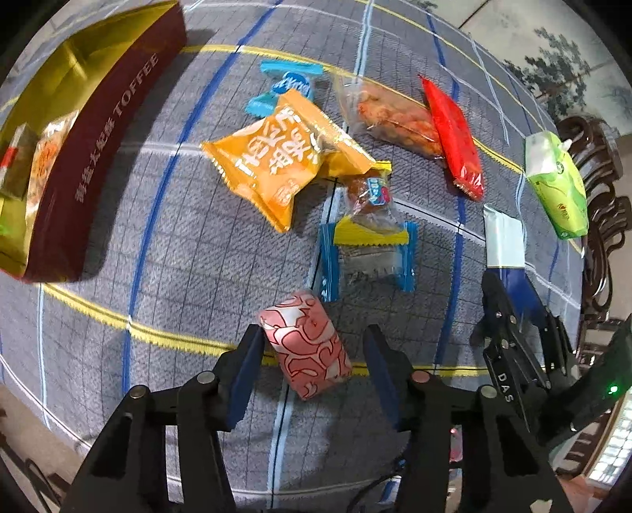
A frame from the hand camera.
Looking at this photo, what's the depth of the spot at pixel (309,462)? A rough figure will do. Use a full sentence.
The range from the camera to the spot at pixel (309,462) is 13cm.

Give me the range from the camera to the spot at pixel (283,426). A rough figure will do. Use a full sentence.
The estimated depth of the spot at pixel (283,426) from the camera is 13cm.

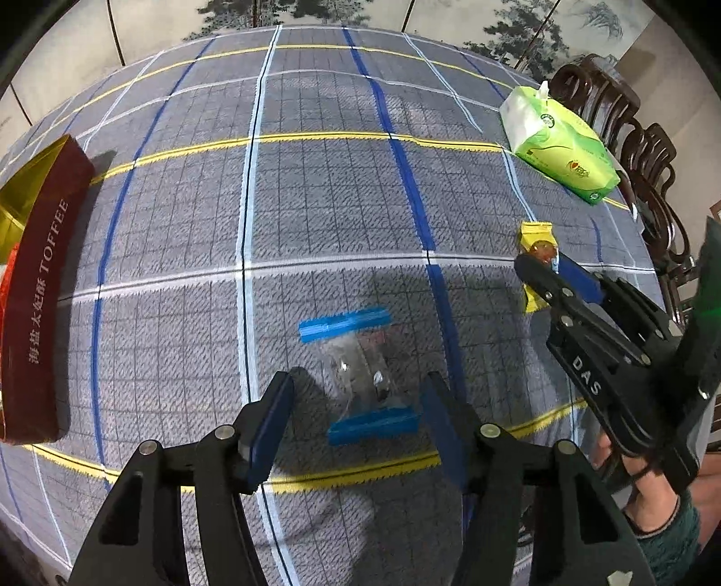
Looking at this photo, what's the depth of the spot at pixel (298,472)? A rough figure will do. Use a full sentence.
The range from the camera to the spot at pixel (298,472) is 11cm.

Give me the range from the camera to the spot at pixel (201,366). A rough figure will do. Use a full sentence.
The estimated depth of the spot at pixel (201,366) from the camera is 12cm.

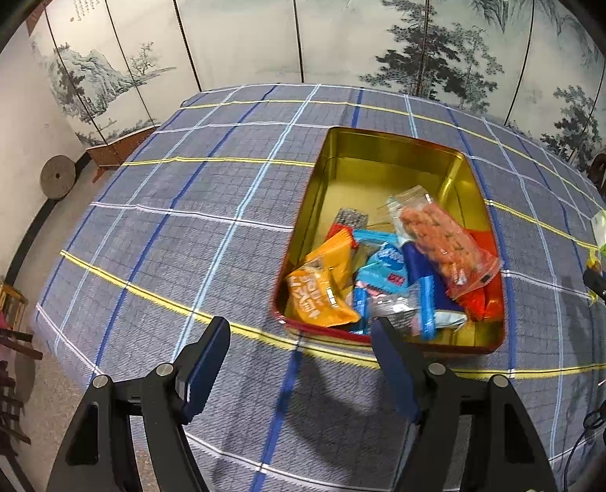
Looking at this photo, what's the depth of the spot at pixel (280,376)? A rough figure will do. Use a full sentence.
The range from the camera to the spot at pixel (280,376) is 17cm.

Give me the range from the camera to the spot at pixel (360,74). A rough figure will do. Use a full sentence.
The estimated depth of the spot at pixel (360,74) from the camera is 79cm.

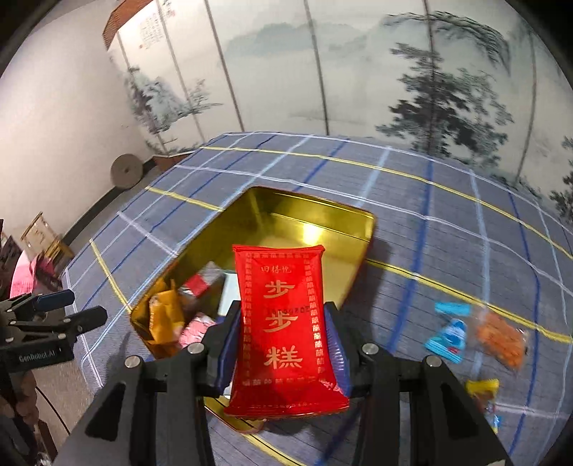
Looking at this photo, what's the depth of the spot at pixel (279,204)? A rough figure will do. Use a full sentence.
The range from the camera to the spot at pixel (279,204) is 29cm.

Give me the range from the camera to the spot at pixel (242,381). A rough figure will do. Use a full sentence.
The estimated depth of the spot at pixel (242,381) from the camera is 9cm.

